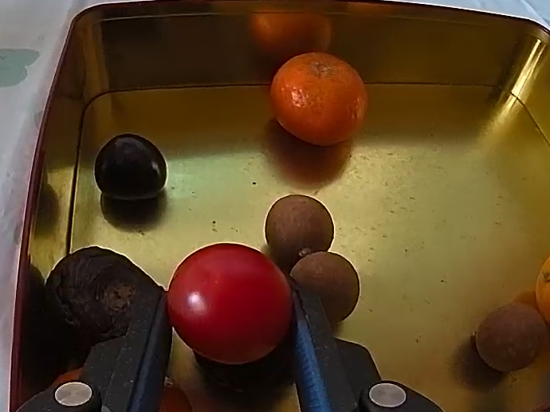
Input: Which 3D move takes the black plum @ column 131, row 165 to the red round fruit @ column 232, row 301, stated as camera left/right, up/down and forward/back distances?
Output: right 1.4 in; down 1.2 in; back 2.9 in
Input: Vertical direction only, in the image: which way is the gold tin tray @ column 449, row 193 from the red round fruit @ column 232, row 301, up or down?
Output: up
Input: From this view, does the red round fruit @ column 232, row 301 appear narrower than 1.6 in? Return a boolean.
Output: true
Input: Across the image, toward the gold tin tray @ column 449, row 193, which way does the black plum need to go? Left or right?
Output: right
